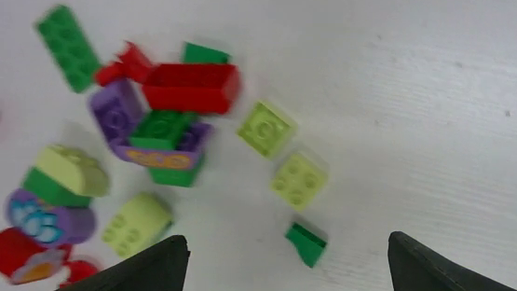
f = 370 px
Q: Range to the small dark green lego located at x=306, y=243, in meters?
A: 0.278
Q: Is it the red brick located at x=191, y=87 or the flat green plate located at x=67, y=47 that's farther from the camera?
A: flat green plate
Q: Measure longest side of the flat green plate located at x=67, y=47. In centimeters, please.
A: 6.7
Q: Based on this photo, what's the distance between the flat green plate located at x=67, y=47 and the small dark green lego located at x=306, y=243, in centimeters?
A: 25.1
